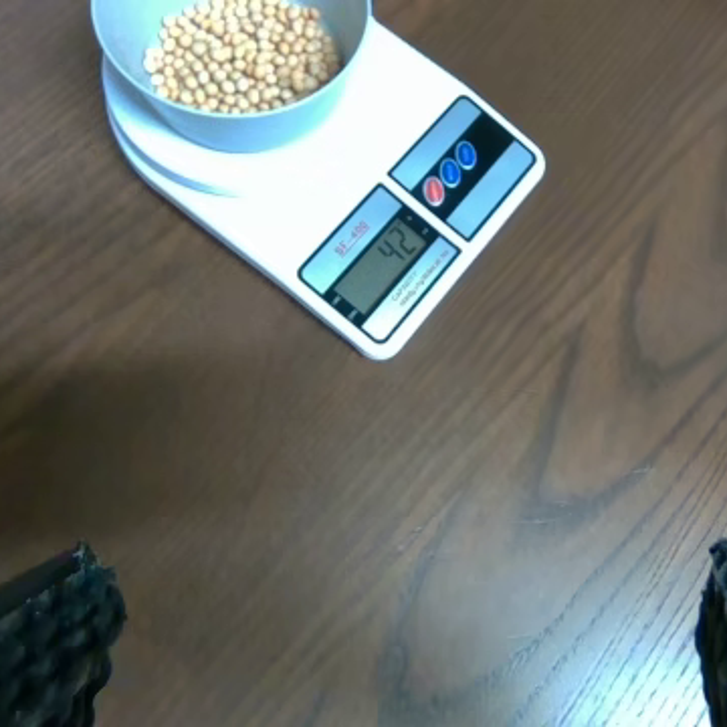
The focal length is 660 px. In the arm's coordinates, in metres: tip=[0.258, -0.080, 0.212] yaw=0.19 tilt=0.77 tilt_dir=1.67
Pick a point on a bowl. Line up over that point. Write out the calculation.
Bowl: at (138, 37)
Where the gripper would land: (366, 580)
Gap right in the image ≈ -0.119 m
Gap up in the image ≈ 0.245 m
Image right, in the arm's axes = (cos(yaw), sin(yaw)) = (cos(0.19), sin(0.19)) = (0.982, 0.189)
Image up, in the arm's axes = (-sin(yaw), cos(yaw)) = (-0.189, 0.982)
Move = gap right · image right + gap up · image up = -0.119 · (0.982, 0.189) + 0.245 · (-0.189, 0.982) = (-0.163, 0.218) m
New position = tip + move = (0.258, -0.080) + (-0.163, 0.218) = (0.095, 0.138) m
Length of the move = √((-0.163)² + 0.218²) = 0.272 m
Lined up to begin with (within 0.02 m)? 0.272 ≥ 0.02, so no
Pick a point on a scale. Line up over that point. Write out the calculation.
Scale: at (362, 211)
Where the gripper would land: (366, 580)
Gap right in the image ≈ -0.008 m
Gap up in the image ≈ 0.180 m
Image right, in the arm's axes = (cos(yaw), sin(yaw)) = (cos(0.19), sin(0.19)) = (0.982, 0.189)
Image up, in the arm's axes = (-sin(yaw), cos(yaw)) = (-0.189, 0.982)
Move = gap right · image right + gap up · image up = -0.008 · (0.982, 0.189) + 0.180 · (-0.189, 0.982) = (-0.042, 0.175) m
New position = tip + move = (0.258, -0.080) + (-0.042, 0.175) = (0.216, 0.095) m
Length of the move = √((-0.042)² + 0.175²) = 0.180 m
Lined up to begin with (within 0.02 m)? 0.180 ≥ 0.02, so no
